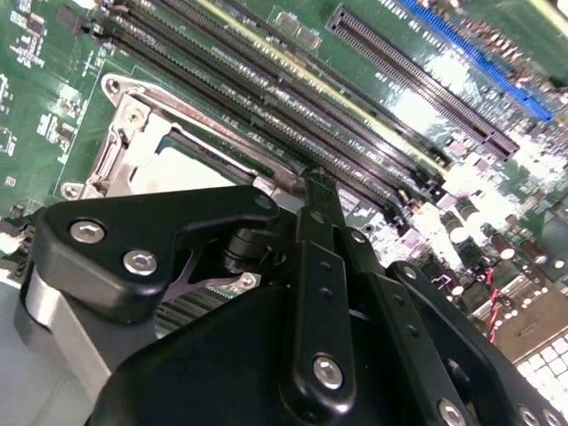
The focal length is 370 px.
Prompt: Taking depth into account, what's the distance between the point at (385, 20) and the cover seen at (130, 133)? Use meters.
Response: The point at (385, 20) and the cover seen at (130, 133) are 0.109m apart.

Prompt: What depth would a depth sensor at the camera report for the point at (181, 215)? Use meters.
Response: The distance between the lens and the point at (181, 215) is 0.093m.

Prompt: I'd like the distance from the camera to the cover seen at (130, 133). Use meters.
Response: From the viewpoint of this photo, the cover seen at (130, 133) is 0.152m away.

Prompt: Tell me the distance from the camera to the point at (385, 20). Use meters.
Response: Along the camera's viewing axis, the point at (385, 20) is 0.130m out.

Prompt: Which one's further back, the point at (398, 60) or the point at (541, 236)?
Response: Comparing the point at (398, 60) with the point at (541, 236), the object at greater depth is the point at (541, 236).

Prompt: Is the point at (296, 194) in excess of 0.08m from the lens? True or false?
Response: true

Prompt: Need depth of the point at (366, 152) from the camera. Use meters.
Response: The estimated depth of the point at (366, 152) from the camera is 0.154m.

